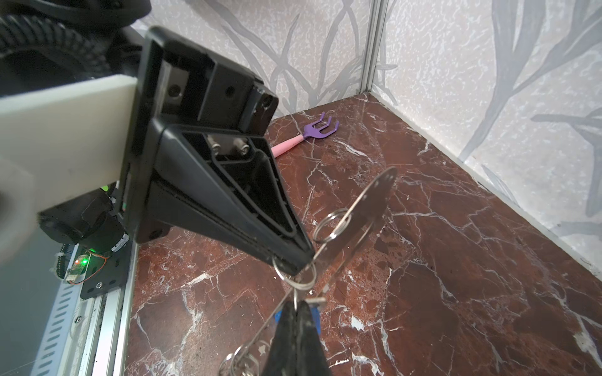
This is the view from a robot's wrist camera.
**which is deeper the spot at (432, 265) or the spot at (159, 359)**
the spot at (432, 265)

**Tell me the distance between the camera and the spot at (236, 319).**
roughly 13.1 in

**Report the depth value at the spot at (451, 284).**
roughly 13.2 in

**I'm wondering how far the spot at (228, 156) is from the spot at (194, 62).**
roughly 1.7 in

